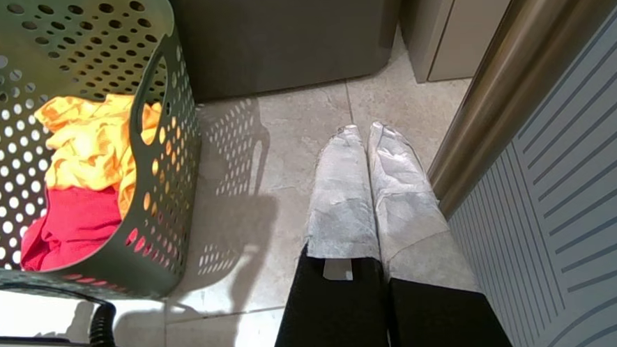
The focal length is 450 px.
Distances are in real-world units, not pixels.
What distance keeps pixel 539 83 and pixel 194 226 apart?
1.971 feet

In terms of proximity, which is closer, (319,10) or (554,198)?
(554,198)

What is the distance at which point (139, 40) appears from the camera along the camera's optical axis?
639 mm

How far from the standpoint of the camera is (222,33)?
0.669 metres

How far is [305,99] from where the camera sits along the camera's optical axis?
32.88 inches

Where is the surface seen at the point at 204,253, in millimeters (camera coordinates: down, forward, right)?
(125, 728, -165)

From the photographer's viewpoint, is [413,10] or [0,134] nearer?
[0,134]

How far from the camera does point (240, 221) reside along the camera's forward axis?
2.455 feet

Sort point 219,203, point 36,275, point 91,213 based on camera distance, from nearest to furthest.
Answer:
1. point 36,275
2. point 91,213
3. point 219,203

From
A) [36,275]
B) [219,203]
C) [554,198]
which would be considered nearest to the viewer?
[554,198]

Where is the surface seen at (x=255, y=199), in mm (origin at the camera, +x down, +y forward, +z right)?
(42, 762, -89)

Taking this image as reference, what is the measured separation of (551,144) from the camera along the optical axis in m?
0.264

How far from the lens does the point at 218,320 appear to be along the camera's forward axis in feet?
2.253

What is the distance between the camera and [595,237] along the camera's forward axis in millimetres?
231

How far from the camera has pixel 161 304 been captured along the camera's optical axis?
0.698 meters

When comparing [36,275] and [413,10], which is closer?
[36,275]

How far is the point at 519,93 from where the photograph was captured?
27.9 centimetres

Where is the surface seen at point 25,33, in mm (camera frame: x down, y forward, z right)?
(-193, 625, -390)

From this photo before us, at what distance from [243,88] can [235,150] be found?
0.111 metres

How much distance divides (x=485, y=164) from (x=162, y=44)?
360 millimetres

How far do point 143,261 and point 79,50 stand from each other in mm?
345

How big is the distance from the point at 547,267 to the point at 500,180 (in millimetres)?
82

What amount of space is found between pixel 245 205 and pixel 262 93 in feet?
0.725
